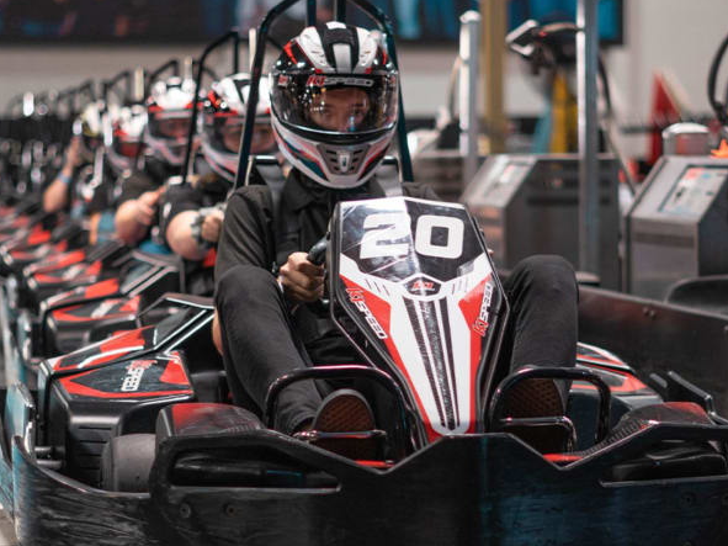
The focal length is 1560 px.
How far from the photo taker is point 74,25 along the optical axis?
18.9m

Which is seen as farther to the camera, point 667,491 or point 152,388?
point 152,388

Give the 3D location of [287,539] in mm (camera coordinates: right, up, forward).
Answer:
(-124, -432, 2533)

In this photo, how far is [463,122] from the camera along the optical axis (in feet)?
27.5

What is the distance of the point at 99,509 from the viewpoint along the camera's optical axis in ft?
8.58

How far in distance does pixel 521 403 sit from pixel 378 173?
104 cm

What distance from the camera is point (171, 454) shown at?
2547mm

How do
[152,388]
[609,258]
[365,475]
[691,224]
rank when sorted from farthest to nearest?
1. [609,258]
2. [691,224]
3. [152,388]
4. [365,475]

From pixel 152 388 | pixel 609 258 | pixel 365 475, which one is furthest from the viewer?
pixel 609 258

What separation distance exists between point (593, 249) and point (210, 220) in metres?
2.09

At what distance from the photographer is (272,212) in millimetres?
3530

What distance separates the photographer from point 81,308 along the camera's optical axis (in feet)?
17.5

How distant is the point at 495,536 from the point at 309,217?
1234 mm

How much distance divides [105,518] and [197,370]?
1.15 m

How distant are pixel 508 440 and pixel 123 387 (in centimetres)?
118

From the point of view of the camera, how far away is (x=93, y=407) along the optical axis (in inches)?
130

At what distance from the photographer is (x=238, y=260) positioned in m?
3.38

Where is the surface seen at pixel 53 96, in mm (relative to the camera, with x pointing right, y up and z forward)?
(-2559, 1452, 12910)

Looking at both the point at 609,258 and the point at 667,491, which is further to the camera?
the point at 609,258

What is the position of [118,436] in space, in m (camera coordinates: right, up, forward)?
(-0.45, -0.30, 2.90)

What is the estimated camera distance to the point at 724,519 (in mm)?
2630

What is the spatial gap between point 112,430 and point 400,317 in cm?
72

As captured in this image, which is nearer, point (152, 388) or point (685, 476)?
point (685, 476)
